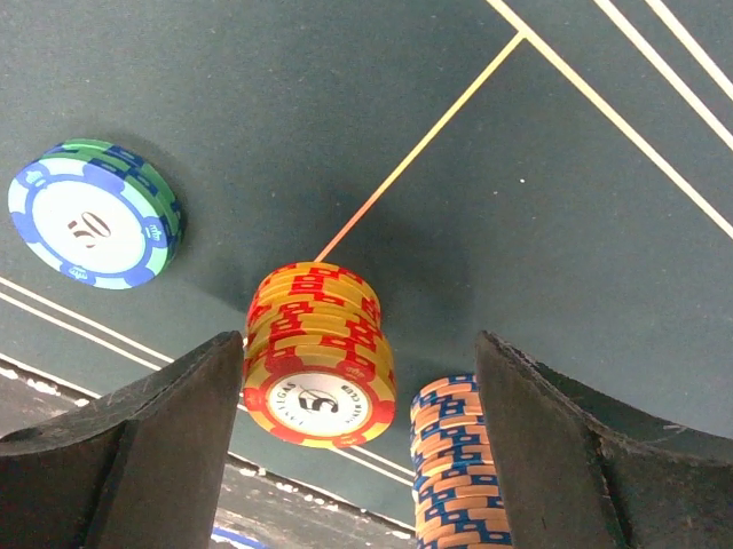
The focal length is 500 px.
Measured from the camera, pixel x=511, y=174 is 12.5 cm away.
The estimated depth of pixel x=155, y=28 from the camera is 10.8 cm.
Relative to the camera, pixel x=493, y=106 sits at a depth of 11.5 cm.
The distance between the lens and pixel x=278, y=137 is 12.2 cm.
